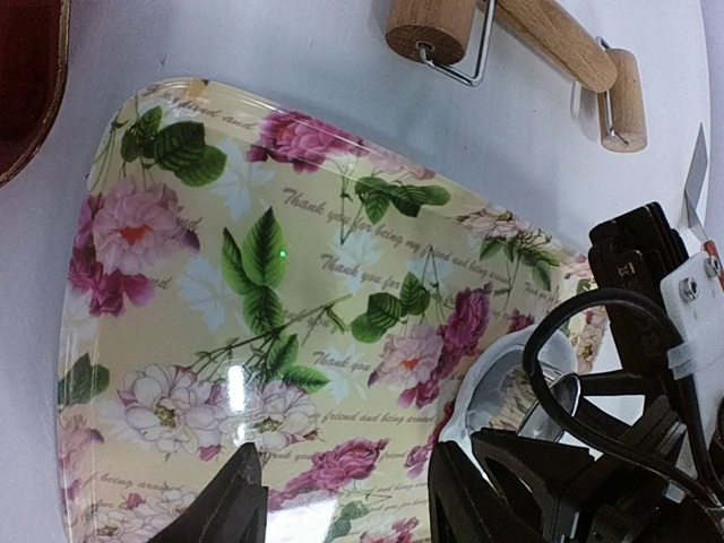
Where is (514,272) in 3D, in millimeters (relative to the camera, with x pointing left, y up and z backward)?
(-81, -3, -183)

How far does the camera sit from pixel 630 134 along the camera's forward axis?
0.168m

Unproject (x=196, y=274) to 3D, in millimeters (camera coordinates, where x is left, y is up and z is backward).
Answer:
(49, -3, -114)

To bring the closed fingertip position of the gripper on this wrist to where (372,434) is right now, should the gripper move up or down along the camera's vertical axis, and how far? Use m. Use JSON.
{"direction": "down", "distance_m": 0.023}

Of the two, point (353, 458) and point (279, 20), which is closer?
point (279, 20)

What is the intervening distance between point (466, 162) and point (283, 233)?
0.283 feet

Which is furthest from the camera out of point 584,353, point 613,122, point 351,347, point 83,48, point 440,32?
point 584,353

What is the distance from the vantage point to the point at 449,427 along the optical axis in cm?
17.8

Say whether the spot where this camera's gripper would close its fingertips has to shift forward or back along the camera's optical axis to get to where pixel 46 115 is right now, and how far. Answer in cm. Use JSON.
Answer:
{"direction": "back", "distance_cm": 2.4}

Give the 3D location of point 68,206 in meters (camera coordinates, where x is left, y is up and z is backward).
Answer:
(0.084, 0.017, -0.092)

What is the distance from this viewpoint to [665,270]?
8.5 cm

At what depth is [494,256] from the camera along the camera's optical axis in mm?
174

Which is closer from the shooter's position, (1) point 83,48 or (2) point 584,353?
(1) point 83,48

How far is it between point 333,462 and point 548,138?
0.194 meters

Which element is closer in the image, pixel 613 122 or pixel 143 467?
pixel 143 467

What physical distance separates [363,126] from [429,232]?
0.050m

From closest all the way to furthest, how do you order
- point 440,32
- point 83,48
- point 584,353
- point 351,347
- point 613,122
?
1. point 83,48
2. point 440,32
3. point 351,347
4. point 613,122
5. point 584,353

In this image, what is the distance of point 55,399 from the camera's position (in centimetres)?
9.8

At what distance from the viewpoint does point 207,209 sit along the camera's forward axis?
0.112 metres

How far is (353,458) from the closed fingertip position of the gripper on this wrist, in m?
0.073

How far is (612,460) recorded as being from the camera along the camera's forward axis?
3.82 inches

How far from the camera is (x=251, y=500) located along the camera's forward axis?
75 millimetres

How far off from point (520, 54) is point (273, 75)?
129mm

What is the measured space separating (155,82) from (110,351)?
8.5 cm

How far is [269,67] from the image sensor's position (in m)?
0.113

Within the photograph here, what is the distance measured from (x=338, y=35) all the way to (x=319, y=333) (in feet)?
0.353

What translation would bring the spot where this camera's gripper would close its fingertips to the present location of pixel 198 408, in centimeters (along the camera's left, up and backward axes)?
(5.4, 0.1, -2.8)
